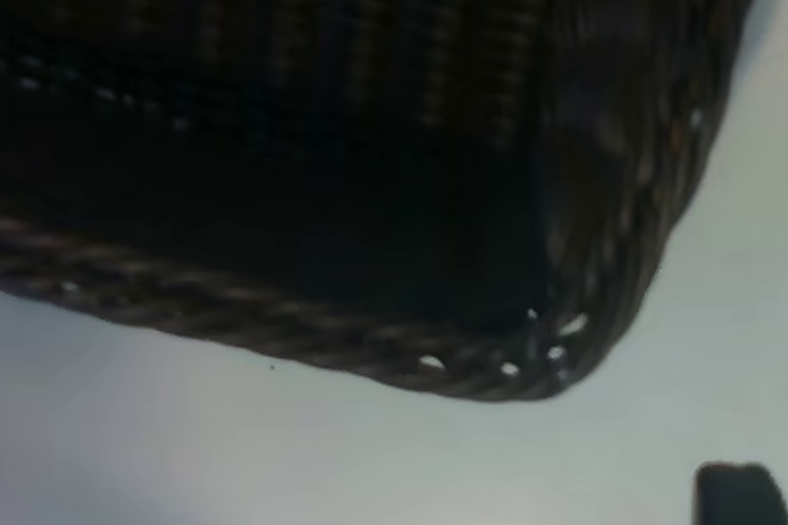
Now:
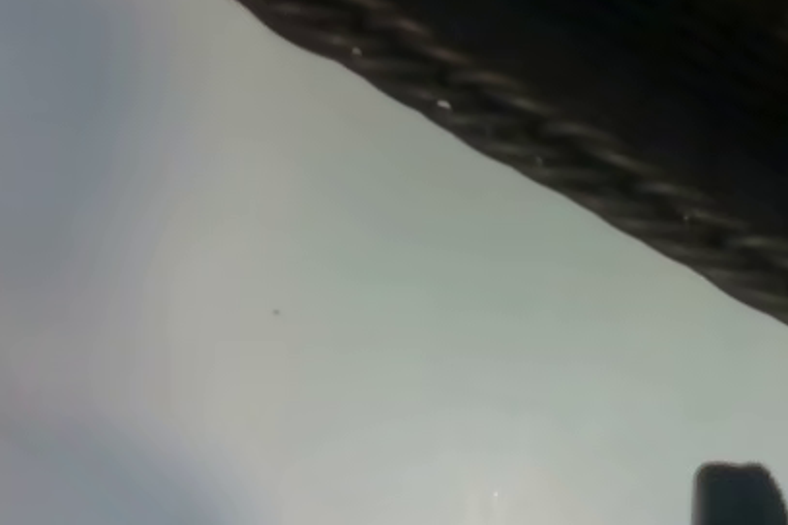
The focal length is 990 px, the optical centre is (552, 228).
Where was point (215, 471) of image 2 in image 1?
[212, 520]
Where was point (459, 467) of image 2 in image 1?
[457, 515]
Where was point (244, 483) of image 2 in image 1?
out of view
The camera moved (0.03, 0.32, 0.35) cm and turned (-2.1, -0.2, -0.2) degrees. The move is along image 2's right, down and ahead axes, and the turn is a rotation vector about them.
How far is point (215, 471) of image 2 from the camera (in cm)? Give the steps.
Match in image 1: (212, 520)
Lens distortion: small
With the camera's turn undone = (212, 520) rotated by (2.1, 0.2, 0.2) degrees = (218, 479)
Parallax in y = 479 - 471 = 8 px, too small to triangulate
Estimated depth ≈ 33.3 cm
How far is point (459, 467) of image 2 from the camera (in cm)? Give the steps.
Match in image 1: (457, 515)
Lens distortion: small
With the camera's turn undone = (457, 515) rotated by (2.1, 0.2, 0.2) degrees = (460, 476)
Parallax in y = 476 - 467 = 9 px, too small to triangulate
Estimated depth ≈ 32.2 cm
